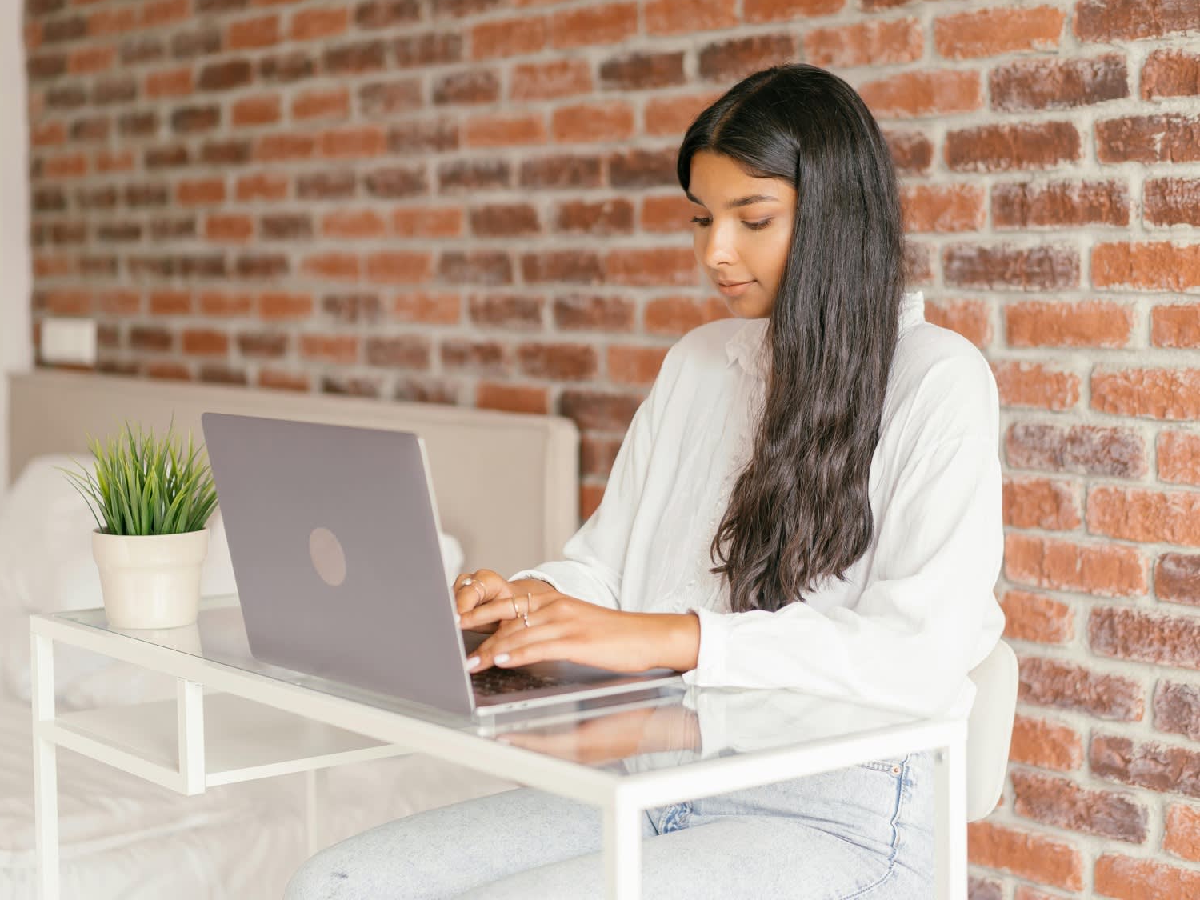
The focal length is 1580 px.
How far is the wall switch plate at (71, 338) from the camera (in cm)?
380.7
